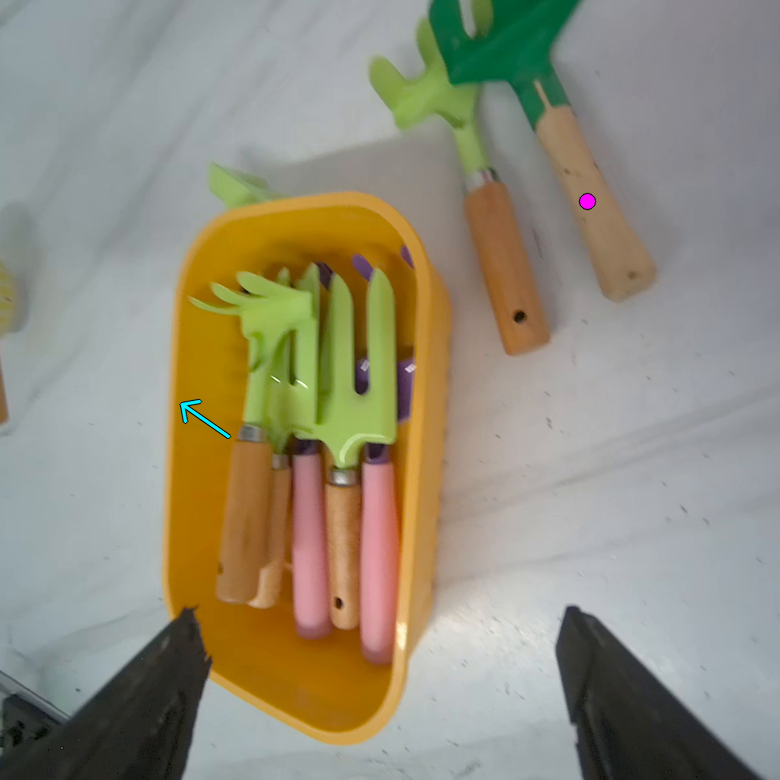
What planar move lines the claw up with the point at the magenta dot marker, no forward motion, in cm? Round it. 9 centimetres to the right; 7 centimetres up
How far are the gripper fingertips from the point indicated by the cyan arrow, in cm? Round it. 21 centimetres
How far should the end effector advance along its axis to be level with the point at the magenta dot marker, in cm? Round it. 15 centimetres
